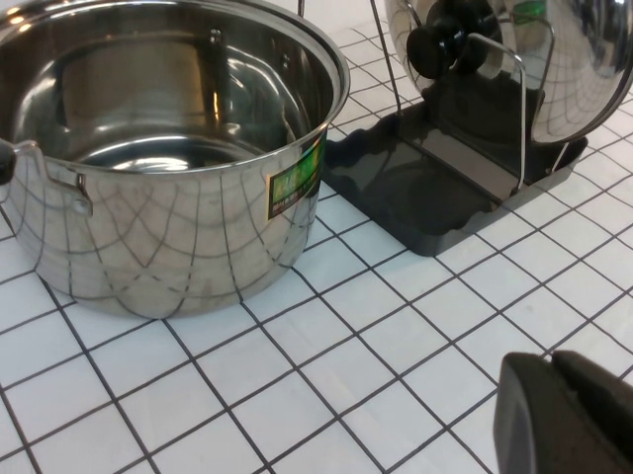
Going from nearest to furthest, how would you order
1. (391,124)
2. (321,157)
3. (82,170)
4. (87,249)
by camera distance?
1. (82,170)
2. (87,249)
3. (321,157)
4. (391,124)

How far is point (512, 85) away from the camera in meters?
0.430

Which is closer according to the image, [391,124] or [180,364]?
[180,364]

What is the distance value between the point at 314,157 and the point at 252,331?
4.52 inches

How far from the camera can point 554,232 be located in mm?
459

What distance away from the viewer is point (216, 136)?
1.590ft

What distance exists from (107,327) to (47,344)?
0.035 m

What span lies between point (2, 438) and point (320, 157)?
234 millimetres

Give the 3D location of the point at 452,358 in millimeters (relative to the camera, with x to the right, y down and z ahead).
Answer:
(83, 74, 367)

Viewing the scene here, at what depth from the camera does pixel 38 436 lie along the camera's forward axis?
317 mm

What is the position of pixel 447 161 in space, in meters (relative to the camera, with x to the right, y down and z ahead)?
(0.111, -0.067, 0.510)

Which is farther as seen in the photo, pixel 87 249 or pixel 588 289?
pixel 588 289

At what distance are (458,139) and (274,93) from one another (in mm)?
184

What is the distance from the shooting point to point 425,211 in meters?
0.459

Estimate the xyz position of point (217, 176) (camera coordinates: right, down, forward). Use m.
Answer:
(-0.050, -0.031, 0.294)

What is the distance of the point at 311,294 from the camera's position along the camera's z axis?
0.394 metres

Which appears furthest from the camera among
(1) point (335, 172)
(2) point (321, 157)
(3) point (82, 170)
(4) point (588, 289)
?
(1) point (335, 172)

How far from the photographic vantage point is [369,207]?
452mm

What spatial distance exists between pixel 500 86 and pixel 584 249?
13.7 cm

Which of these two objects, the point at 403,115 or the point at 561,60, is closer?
the point at 561,60

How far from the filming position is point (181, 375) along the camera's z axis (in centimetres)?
34.5

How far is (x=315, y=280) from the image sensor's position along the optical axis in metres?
0.402

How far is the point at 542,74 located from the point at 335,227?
0.577 ft
